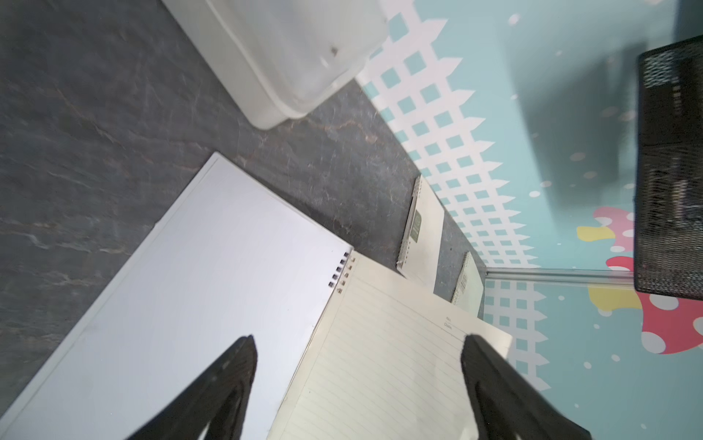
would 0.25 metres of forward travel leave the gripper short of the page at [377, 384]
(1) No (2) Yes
(1) No
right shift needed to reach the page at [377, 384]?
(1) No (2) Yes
(2) Yes
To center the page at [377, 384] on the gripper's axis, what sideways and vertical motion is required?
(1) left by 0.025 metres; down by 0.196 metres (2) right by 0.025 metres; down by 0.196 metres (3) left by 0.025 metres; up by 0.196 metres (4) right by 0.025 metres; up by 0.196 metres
(2) right by 0.025 metres; down by 0.196 metres
